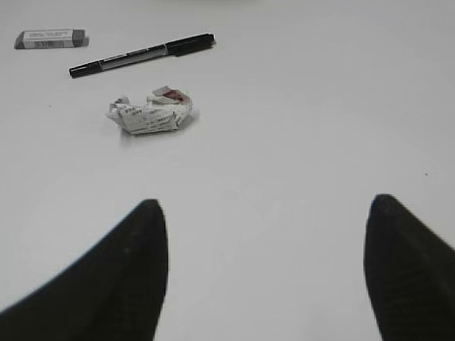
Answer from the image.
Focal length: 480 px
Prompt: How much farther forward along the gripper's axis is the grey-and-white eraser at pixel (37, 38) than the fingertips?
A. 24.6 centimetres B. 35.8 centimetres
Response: B

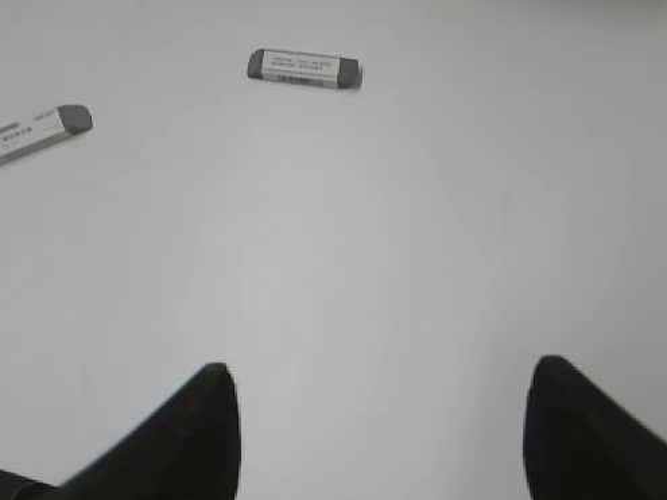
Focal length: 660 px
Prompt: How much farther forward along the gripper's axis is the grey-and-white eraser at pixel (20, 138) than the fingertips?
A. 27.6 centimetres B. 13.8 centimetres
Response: A

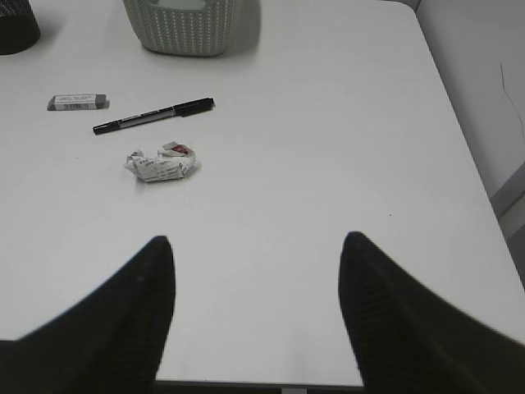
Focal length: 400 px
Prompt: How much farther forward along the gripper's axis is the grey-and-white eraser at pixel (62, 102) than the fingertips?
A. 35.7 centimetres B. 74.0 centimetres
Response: A

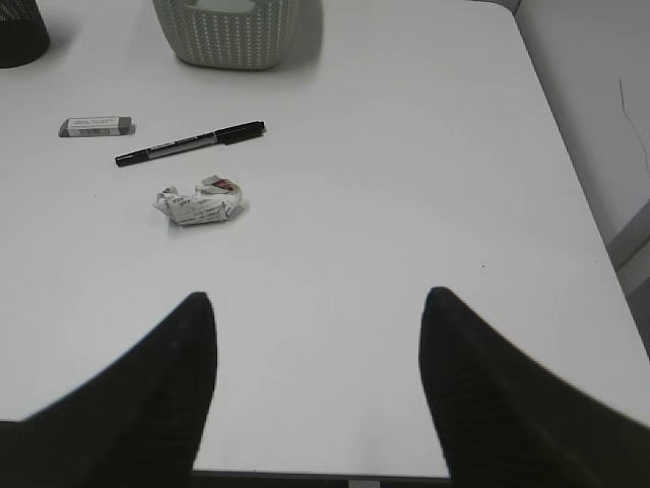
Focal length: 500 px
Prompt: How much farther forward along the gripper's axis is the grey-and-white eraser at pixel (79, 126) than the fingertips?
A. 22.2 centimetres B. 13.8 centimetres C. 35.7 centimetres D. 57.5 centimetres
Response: C

